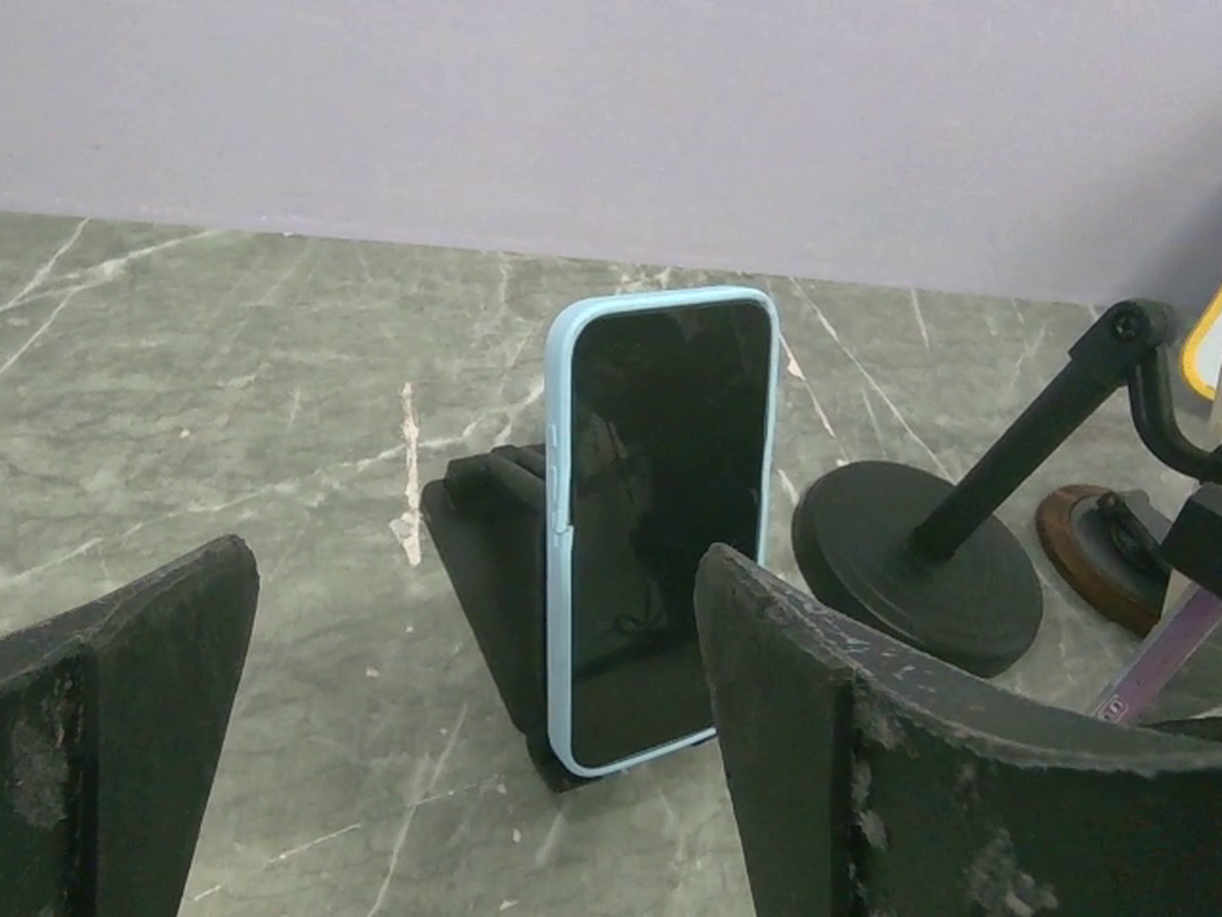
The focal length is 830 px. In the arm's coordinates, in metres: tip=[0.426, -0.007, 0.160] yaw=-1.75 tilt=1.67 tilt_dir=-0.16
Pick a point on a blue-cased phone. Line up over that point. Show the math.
Blue-cased phone: pixel (665, 516)
Where the gripper would land: (406, 857)
Offset right in the image ~ 0.064 m
Offset up in the image ~ 0.069 m
Image right, in the arm's axes = (cos(yaw), sin(yaw)) = (cos(-1.75), sin(-1.75)) = (-0.178, -0.984)
Image up, in the arm's axes = (-sin(yaw), cos(yaw)) = (0.984, -0.178)
Move = offset right * image right + offset up * image up = 0.064 * (-0.178, -0.984) + 0.069 * (0.984, -0.178) = (0.057, -0.075) m
Goal = tip + move = (0.426, -0.007) + (0.057, -0.075) = (0.483, -0.082) m
Distance to move = sqrt(0.057**2 + (-0.075)**2) = 0.094 m
Lined up already (within 0.02 m)? 0.094 >= 0.02, so no
